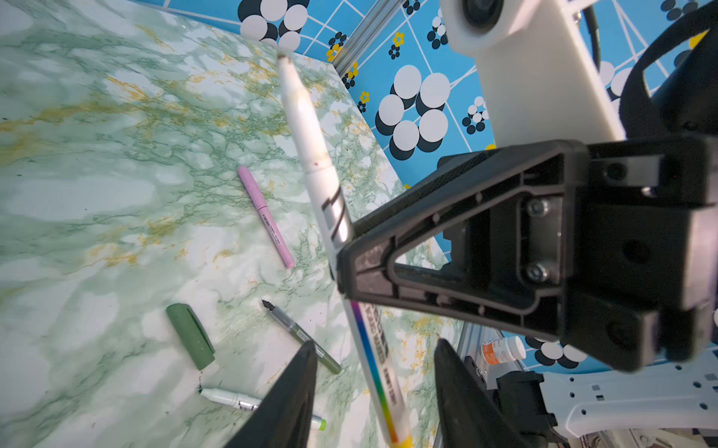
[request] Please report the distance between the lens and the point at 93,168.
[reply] 22.4 cm.
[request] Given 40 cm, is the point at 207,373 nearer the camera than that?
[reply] Yep.
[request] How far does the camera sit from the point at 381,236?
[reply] 7.3 cm.
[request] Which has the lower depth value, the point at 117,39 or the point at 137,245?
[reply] The point at 137,245.
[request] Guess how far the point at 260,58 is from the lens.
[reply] 46.8 cm.
